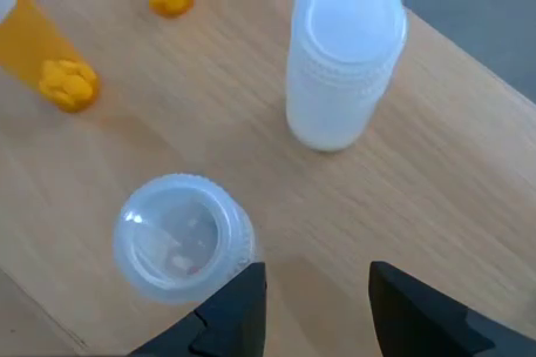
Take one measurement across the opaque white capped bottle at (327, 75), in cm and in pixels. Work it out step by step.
Actual size: about 3.4 cm
Opposite edges: (286, 75), (392, 75)
Apparent size = 392 - 286 = 106 px
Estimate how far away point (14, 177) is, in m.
0.153
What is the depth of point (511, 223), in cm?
15.5
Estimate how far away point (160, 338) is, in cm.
6.4
